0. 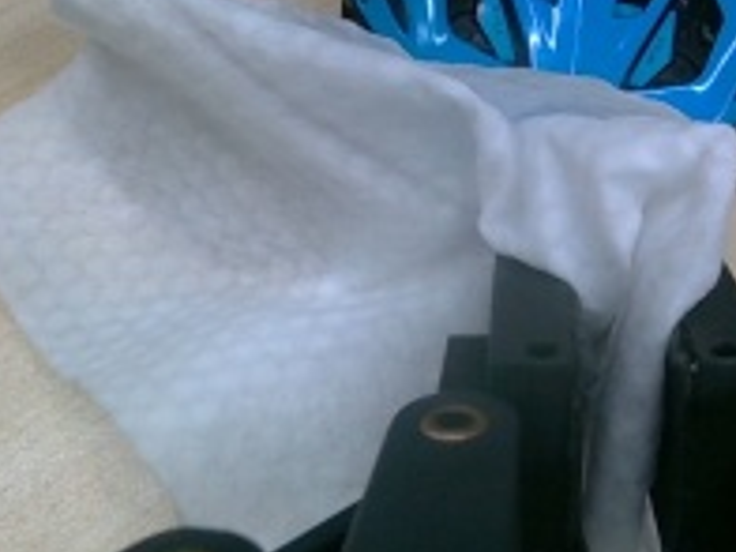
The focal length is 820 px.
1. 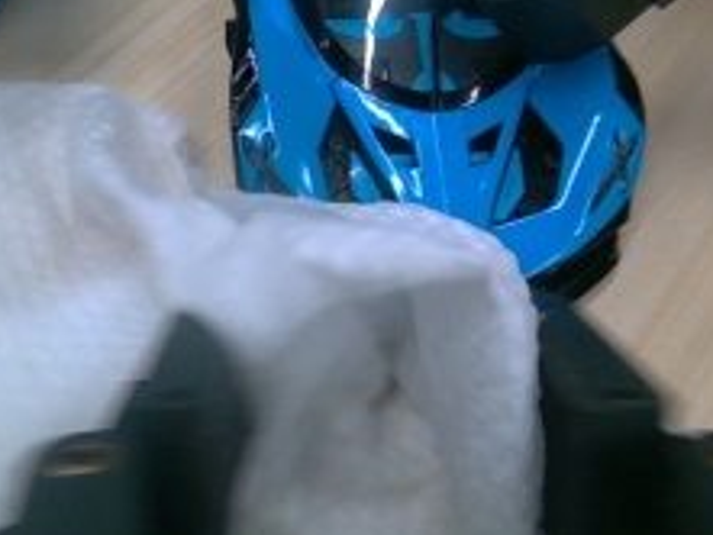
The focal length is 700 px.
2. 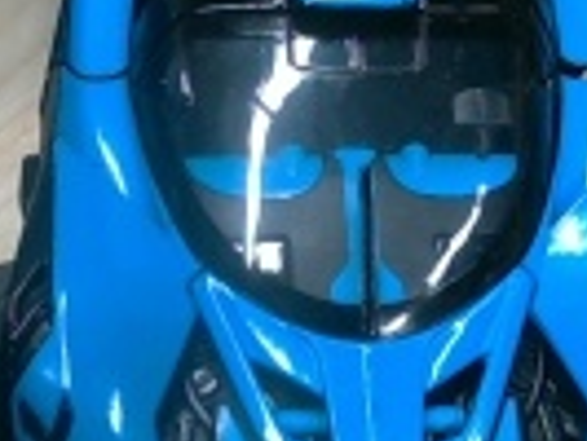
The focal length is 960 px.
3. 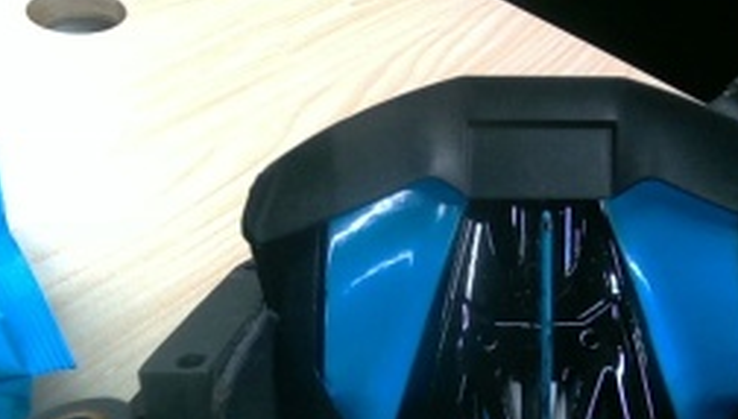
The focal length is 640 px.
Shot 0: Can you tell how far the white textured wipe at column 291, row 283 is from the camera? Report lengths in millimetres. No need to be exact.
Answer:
98 mm
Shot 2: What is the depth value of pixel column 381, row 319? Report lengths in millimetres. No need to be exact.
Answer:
89 mm
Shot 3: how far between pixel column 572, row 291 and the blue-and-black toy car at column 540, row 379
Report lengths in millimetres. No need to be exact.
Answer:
11 mm
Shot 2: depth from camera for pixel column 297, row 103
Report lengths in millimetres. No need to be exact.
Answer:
96 mm
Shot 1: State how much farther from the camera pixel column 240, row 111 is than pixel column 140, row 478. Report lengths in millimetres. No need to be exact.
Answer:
45 mm
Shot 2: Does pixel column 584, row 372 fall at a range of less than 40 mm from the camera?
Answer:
no
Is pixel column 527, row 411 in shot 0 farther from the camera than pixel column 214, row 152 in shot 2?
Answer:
no
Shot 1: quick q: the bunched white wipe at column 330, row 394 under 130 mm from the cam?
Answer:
yes
